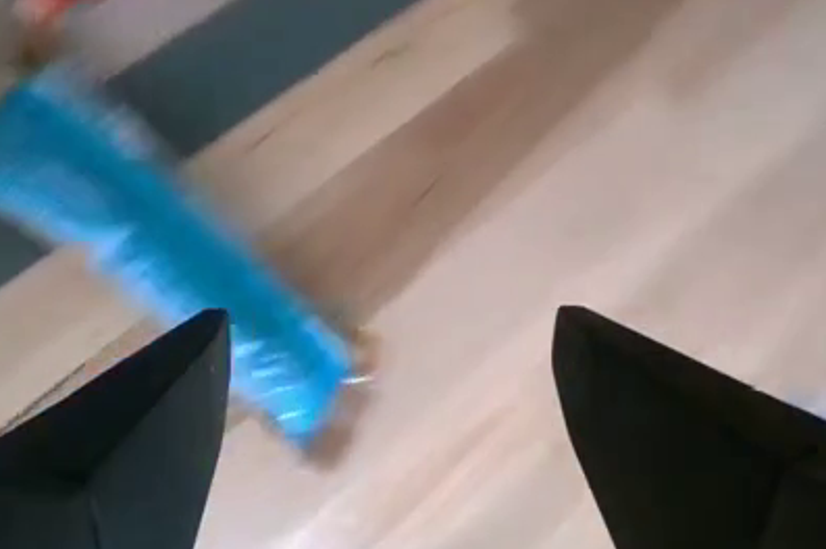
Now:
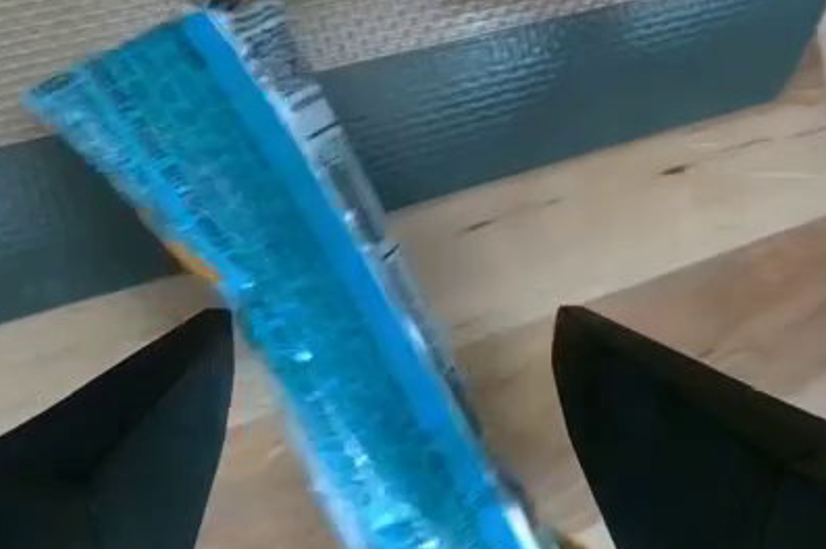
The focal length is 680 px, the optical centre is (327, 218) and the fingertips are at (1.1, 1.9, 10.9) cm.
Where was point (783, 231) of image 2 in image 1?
[474, 71]
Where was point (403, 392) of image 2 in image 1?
[232, 274]
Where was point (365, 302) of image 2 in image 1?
[192, 229]
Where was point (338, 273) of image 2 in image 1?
[168, 220]
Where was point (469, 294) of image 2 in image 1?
[260, 192]
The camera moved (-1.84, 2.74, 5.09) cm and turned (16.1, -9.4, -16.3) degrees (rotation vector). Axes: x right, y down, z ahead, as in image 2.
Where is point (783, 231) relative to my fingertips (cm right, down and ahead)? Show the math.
In image 1: (474, 71)
Lens distortion: small
With the camera's turn undone = (474, 71) rotated by (-16.1, 9.4, 16.3) degrees = (603, 325)
Disparity in x = 603 - 783 = -180 px
Pixels from centre = 603 - 327 = 276 px
Depth = (focal length * move right - pixels from centre * move ahead) / disparity = (680 * (-1.84) - 276 * 5.09) / (-180) = (-1251.2 - 1404.84) / (-180) = -2656.04 / (-180) = 14.8 cm
Right of the camera = (x - centre x) * depth / focal length = (783 - 327) * 14.8 / 680 = 9.9 cm
Down from the camera = (y - centre y) * depth / focal length = (231 - 218) * 14.8 / 680 = 0.3 cm
From the fingertips = (right, down, depth) - fingertips = (9.9, 0.3, 14.8) - (1.1, 1.9, 10.9) = (8.8, -1.6, 3.9) cm
If I closed now, would that point be between the fingertips? no
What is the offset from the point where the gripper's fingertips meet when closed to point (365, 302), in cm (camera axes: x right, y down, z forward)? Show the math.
In image 1: (192, 229)
Lens distortion: small
With the camera's turn undone = (192, 229) rotated by (-16.1, 9.4, 16.3) degrees = (276, 398)
Disparity in y = 398 - 302 = 96 px
Pixels from centre = 398 - 218 = 180 px
Depth = (focal length * move down - pixels from centre * move ahead) / disparity = (680 * 2.74 - 180 * 5.09) / 96 = (1863.2 - 916.2) / 96 = 947 / 96 = 9.9 cm
Right of the camera = (x - centre x) * depth / focal length = (365 - 327) * 9.9 / 680 = 0.6 cm
Down from the camera = (y - centre y) * depth / focal length = (302 - 218) * 9.9 / 680 = 1.2 cm
From the fingertips = (right, down, depth) - fingertips = (0.6, 1.2, 9.9) - (1.1, 1.9, 10.9) = (-0.5, -0.7, -1.0) cm
If I closed now, would that point be between the fingertips? yes
